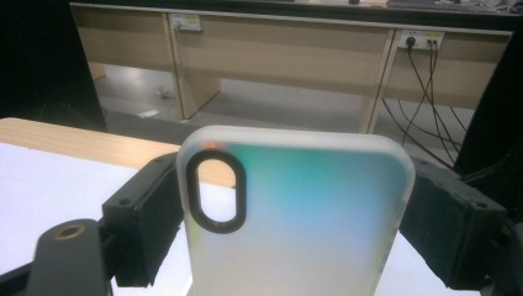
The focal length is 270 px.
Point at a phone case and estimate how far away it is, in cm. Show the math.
Pixel: (302, 244)
Edge pixels: (184, 210), (403, 210)
Apparent size = 403 - 184 = 219 px
True size ≈ 6.2 cm
Depth = focal length × true size / apparent size = 270 × 6.2 / 219 = 7.6 cm
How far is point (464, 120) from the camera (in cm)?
174.1
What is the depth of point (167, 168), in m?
0.080
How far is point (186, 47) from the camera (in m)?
1.565
